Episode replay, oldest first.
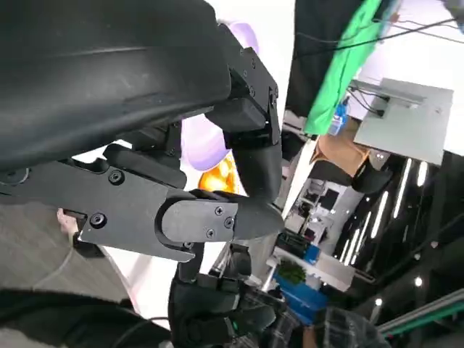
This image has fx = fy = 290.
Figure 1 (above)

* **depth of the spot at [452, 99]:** 5ft
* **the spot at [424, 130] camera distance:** 4ft
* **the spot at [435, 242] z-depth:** 12ft
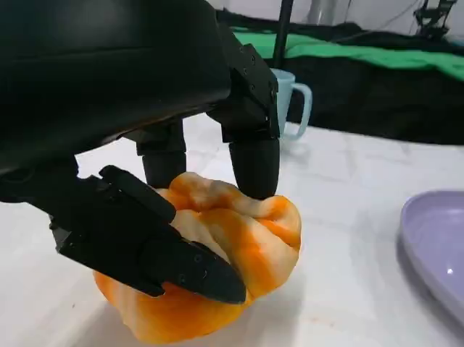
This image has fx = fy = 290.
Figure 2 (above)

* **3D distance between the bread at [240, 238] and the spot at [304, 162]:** 1ft
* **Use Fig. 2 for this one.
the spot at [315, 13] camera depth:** 5ft
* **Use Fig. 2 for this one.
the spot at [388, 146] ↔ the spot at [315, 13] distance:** 4ft
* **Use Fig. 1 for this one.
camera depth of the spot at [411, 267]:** 13ft
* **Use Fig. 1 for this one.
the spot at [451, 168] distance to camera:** 13ft
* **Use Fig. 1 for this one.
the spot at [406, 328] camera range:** 11ft
